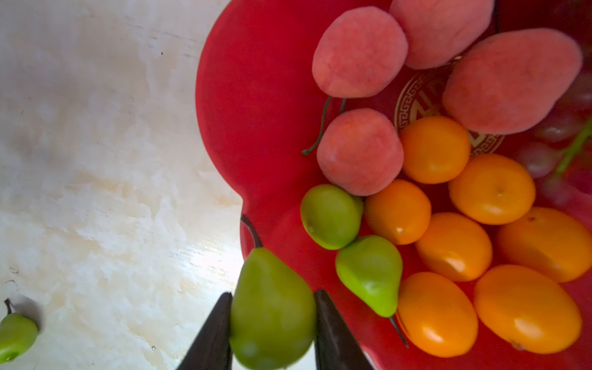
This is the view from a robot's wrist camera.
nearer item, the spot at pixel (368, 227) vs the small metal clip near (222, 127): can't see any small metal clip
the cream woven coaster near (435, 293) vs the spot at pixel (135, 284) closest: no cream woven coaster in this image
green pear position in the image: (271, 332)
pixel of the red fruit bowl: (230, 77)
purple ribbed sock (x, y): purple ribbed sock not visible
